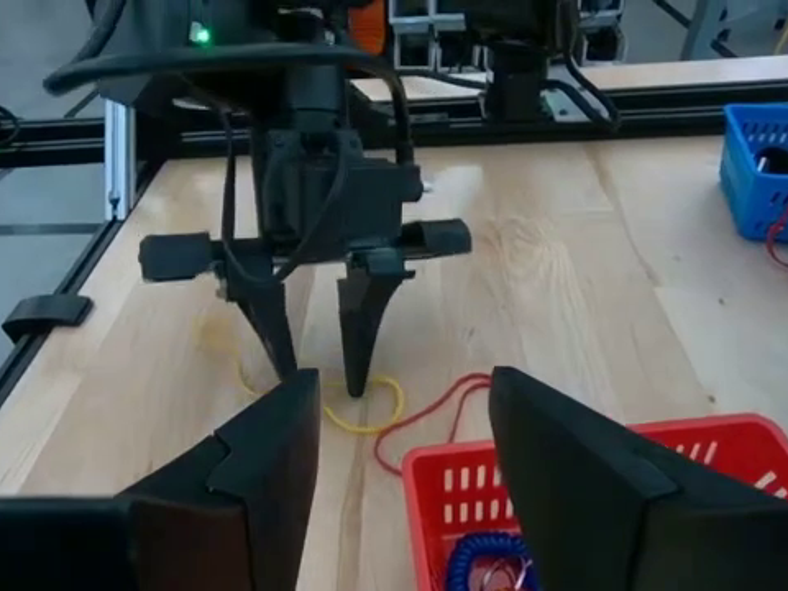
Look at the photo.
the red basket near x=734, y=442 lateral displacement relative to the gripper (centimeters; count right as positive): +14.9
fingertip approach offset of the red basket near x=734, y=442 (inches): 3.5
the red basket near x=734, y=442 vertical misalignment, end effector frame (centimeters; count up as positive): -7.8
